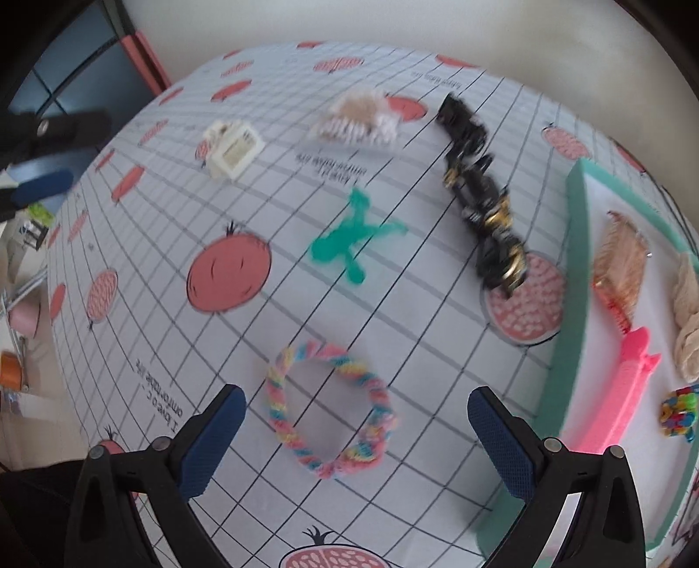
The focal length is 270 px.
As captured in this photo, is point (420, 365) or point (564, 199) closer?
point (420, 365)

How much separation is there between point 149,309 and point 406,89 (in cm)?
34.1

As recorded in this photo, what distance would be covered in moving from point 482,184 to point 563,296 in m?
0.090

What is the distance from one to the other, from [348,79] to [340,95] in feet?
0.168

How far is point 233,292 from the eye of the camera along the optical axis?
0.546 ft

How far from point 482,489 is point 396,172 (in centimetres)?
21.7

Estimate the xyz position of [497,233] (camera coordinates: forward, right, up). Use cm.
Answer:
(12.6, 7.7, 4.0)

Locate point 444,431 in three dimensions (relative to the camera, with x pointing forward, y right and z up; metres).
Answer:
(0.126, 0.048, -0.065)

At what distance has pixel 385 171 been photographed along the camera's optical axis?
7.23 inches

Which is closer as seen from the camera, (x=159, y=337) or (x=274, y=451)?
(x=274, y=451)

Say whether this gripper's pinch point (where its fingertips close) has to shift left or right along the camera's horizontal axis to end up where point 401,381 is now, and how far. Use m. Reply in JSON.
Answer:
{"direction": "right", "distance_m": 0.024}

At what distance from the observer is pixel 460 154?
15.4 centimetres

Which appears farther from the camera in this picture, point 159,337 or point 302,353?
point 159,337

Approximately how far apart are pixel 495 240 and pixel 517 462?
107 mm

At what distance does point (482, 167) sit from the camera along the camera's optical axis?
0.160m

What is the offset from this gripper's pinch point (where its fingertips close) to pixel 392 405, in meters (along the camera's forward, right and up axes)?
(0.005, 0.019, -0.014)

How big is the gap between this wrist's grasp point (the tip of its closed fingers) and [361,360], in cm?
1.7

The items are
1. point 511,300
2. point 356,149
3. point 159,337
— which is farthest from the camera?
point 356,149

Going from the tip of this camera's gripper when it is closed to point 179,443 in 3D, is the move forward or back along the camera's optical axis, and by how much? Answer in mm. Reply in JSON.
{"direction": "back", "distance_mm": 68}

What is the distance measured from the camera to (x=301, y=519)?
4.61 inches

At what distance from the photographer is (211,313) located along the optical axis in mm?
164

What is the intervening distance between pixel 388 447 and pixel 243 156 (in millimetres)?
247

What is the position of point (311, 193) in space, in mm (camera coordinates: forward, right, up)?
(185, -31, 84)

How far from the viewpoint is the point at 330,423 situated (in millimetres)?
134

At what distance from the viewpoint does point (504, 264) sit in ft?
0.394

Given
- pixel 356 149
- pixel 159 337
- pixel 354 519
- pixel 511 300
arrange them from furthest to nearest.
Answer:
1. pixel 356 149
2. pixel 159 337
3. pixel 511 300
4. pixel 354 519

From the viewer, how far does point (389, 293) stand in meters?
0.153
